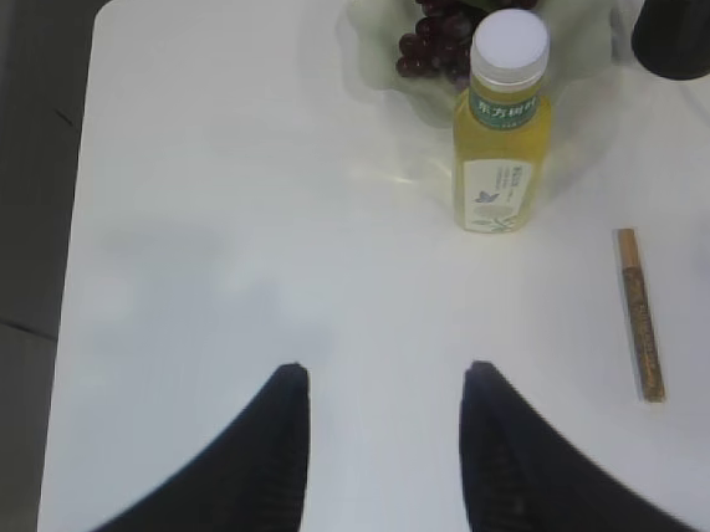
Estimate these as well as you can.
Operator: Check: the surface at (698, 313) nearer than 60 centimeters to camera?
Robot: Yes.
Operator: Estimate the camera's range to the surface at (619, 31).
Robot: Approximately 53 centimeters.
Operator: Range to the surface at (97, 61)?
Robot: Depth: 61 centimeters.
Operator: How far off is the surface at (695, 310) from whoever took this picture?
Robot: The surface at (695, 310) sits about 45 centimeters away.
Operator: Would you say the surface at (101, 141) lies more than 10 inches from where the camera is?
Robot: Yes.
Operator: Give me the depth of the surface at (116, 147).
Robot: About 58 centimeters from the camera.
